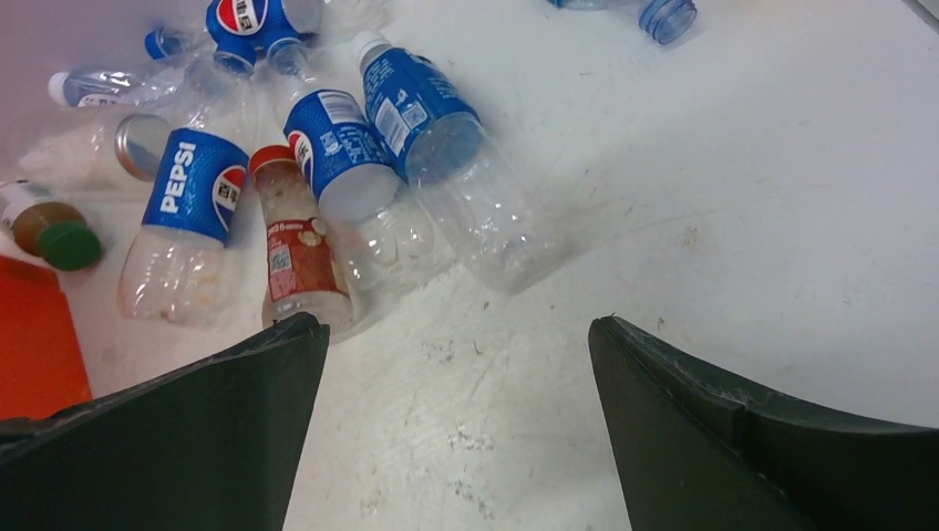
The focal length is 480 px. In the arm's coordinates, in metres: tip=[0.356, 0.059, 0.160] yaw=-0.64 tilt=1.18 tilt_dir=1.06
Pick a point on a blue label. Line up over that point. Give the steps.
Blue label: pixel (200, 176)
Spot straight below the gripper: (537, 364)
Offset right in the image ~ -0.231 m
Offset up in the image ~ 0.134 m
Image right, in the arm's axes = (cos(yaw), sin(yaw)) = (cos(-0.64), sin(-0.64)) = (0.802, -0.597)
Image up, in the arm's axes = (-sin(yaw), cos(yaw)) = (0.597, 0.802)
Move = offset right * image right + offset up * image up = -0.231 * (0.802, -0.597) + 0.134 * (0.597, 0.802) = (-0.105, 0.245) m
Target = tip + move = (0.356, 0.059) + (-0.105, 0.245) = (0.251, 0.304) m
Length of the move = sqrt((-0.105)**2 + 0.245**2) = 0.267 m
Already lined up (within 0.02 m)? 0.267 >= 0.02, so no
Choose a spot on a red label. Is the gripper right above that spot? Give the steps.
Red label: pixel (305, 271)
Spot straight below the gripper: (537, 364)
Offset right in the image ~ -0.131 m
Offset up in the image ~ 0.053 m
Image right, in the arm's axes = (cos(yaw), sin(yaw)) = (cos(-0.64), sin(-0.64)) = (0.802, -0.597)
Image up, in the arm's axes = (-sin(yaw), cos(yaw)) = (0.597, 0.802)
Move = offset right * image right + offset up * image up = -0.131 * (0.802, -0.597) + 0.053 * (0.597, 0.802) = (-0.073, 0.121) m
Target = tip + move = (0.356, 0.059) + (-0.073, 0.121) = (0.283, 0.180) m
Length of the move = sqrt((-0.073)**2 + 0.121**2) = 0.141 m
Lined up (within 0.02 m)? 0.141 >= 0.02, so no
